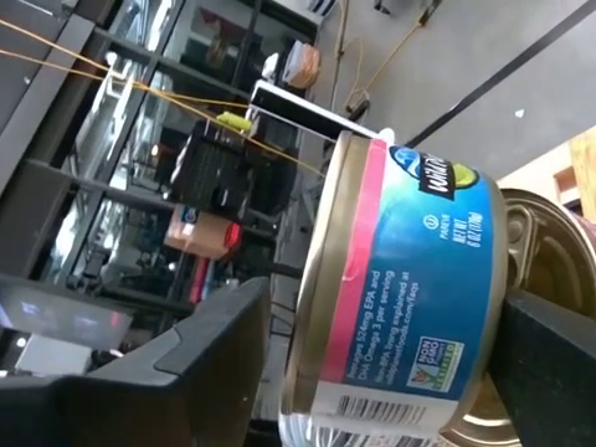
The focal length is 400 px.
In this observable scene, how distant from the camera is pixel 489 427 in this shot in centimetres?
10.4

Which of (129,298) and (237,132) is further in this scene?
(237,132)

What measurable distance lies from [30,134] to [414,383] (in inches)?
161.38

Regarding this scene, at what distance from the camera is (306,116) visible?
99.80 inches

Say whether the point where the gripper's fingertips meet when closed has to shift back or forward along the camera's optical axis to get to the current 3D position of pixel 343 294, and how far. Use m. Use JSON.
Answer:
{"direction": "back", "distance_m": 0.026}

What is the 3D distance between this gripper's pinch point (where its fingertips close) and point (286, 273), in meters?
2.693

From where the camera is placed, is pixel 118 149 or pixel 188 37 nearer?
pixel 118 149

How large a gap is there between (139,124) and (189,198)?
1.802 meters

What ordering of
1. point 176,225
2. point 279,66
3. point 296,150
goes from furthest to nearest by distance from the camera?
point 279,66, point 296,150, point 176,225

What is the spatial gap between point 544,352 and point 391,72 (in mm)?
3163

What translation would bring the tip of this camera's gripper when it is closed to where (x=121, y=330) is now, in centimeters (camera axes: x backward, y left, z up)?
(-95.0, 46.3, -25.2)

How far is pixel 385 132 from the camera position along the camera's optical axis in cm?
273.8

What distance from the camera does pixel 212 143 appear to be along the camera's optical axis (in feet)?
8.028

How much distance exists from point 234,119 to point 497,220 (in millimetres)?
2872

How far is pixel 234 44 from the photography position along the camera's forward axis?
4.245 m

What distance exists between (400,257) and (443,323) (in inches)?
0.67

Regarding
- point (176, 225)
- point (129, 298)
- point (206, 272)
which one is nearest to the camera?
point (129, 298)

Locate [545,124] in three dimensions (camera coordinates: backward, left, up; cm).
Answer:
(-145.3, -95.3, 38.0)

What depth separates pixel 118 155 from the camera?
3.600 metres

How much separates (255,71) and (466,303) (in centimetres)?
445.0

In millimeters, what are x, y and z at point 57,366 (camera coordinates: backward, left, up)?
(-2782, 1563, -940)

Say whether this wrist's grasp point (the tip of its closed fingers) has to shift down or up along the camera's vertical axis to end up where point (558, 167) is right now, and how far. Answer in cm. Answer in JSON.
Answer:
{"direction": "up", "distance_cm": 5.0}

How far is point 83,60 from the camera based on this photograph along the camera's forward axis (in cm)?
371.6

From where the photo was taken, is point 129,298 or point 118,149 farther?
point 118,149

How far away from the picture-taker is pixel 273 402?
116.44 inches

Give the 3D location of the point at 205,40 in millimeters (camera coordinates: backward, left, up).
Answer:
(-4144, 918, 1842)

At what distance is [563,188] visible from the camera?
20.9 cm
